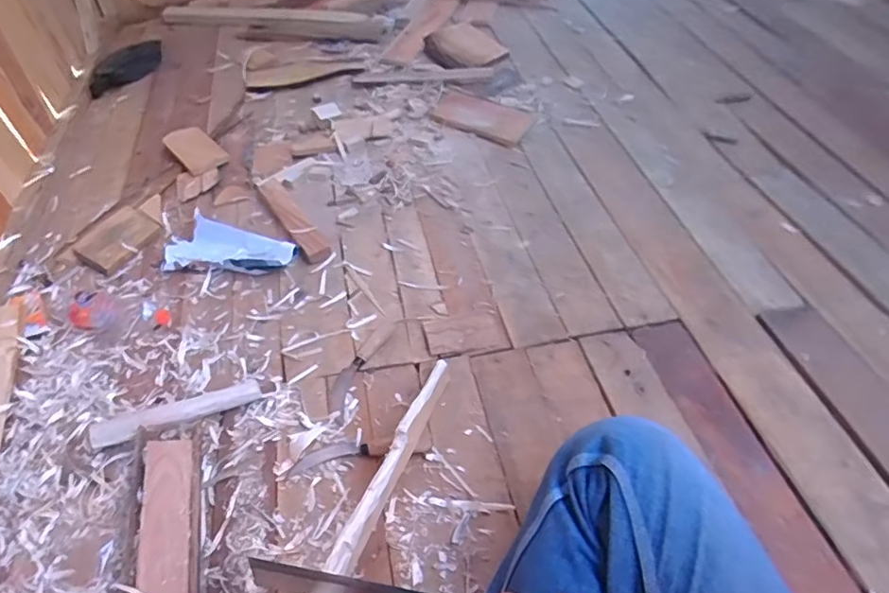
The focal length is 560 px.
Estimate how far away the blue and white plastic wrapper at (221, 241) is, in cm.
108.8
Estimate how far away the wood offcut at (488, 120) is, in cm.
136.7
